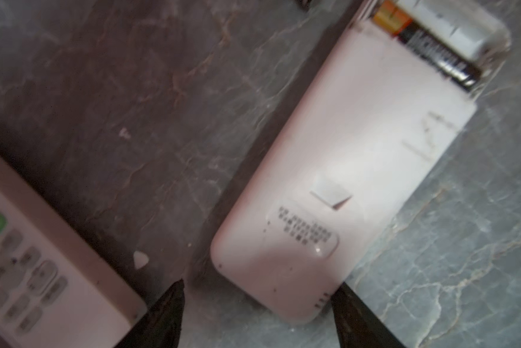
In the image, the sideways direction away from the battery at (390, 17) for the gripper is left.
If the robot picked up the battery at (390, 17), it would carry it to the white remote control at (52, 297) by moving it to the left in the frame.
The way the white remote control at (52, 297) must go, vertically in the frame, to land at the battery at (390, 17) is up.
